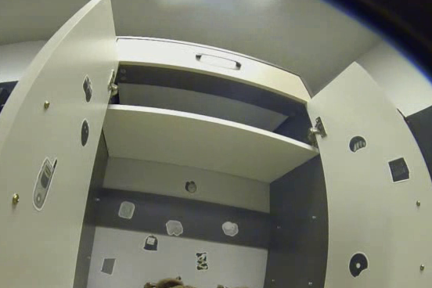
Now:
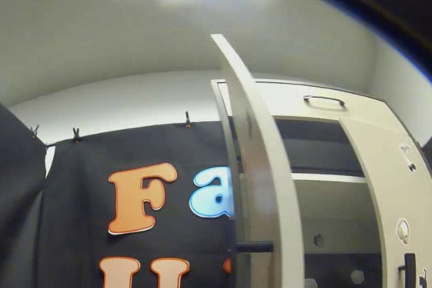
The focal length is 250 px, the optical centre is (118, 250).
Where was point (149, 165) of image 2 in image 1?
hidden
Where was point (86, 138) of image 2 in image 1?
[0, 84]
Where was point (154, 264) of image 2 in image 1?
hidden
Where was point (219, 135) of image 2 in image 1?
hidden
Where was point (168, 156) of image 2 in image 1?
hidden
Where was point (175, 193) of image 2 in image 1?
hidden
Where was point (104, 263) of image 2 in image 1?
out of view
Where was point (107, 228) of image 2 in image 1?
out of view
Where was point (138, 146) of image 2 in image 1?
hidden
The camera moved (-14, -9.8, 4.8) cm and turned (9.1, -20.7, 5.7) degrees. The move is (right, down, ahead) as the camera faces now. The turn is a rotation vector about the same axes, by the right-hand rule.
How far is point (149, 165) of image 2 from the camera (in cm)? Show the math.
Match in image 1: hidden, so can't triangulate
Estimated depth ≈ 99.6 cm
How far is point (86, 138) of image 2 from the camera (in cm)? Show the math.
Match in image 1: (0, 84)
Lens distortion: too large to triangulate
Estimated depth ≈ 115.1 cm
